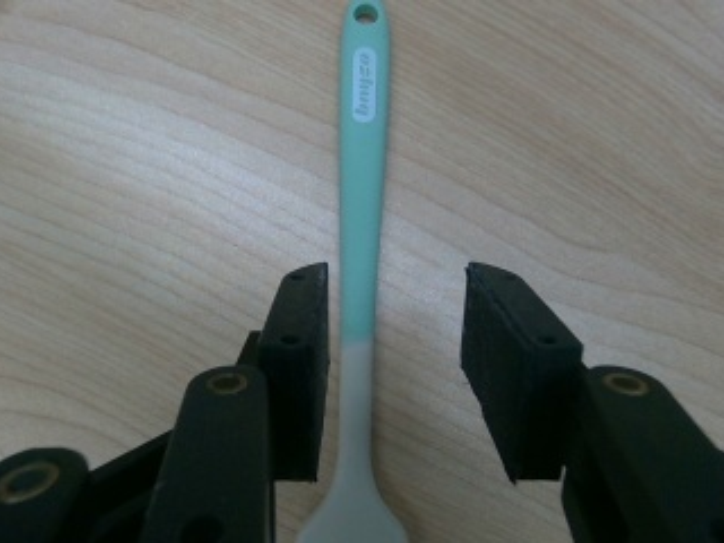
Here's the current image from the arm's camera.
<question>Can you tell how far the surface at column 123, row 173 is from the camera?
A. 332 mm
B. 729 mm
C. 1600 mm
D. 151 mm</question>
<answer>D.</answer>
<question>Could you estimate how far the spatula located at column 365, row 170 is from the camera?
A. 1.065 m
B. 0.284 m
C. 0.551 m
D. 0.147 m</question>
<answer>D.</answer>
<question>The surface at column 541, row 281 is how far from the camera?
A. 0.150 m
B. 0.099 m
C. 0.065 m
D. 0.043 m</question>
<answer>A.</answer>
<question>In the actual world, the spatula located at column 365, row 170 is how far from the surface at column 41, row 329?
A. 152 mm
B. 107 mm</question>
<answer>B.</answer>
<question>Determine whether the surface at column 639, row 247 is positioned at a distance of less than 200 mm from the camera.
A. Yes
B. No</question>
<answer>A.</answer>
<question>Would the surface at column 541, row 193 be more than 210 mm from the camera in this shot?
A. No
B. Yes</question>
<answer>A.</answer>
